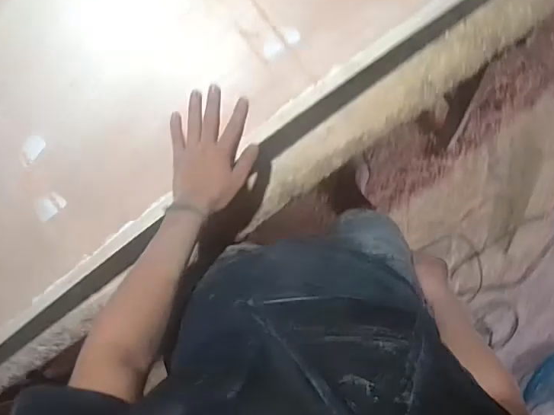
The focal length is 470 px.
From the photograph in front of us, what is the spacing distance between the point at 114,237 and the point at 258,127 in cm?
26.9

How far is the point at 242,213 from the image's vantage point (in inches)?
30.40

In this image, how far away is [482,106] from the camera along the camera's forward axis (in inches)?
56.50

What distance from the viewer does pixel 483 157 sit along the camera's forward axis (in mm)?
1445

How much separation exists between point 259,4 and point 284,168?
26.2 centimetres

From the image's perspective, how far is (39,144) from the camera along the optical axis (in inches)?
25.31

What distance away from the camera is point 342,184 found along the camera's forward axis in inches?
55.80

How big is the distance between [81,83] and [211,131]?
8.41 inches

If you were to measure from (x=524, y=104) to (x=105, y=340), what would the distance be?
152.6cm

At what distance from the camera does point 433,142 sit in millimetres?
1427

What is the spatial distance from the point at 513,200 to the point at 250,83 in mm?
1204

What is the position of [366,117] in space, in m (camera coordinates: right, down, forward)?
(0.144, -0.145, 0.741)

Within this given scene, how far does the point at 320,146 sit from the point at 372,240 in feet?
0.588

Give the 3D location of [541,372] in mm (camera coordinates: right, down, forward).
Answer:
(1017, 655, 1529)

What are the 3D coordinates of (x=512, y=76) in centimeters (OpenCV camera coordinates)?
(81.1, -44.2, 142.3)

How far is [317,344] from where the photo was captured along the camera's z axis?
36.7cm

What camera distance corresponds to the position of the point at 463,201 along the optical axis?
1.462 m

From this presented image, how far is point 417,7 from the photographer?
643mm
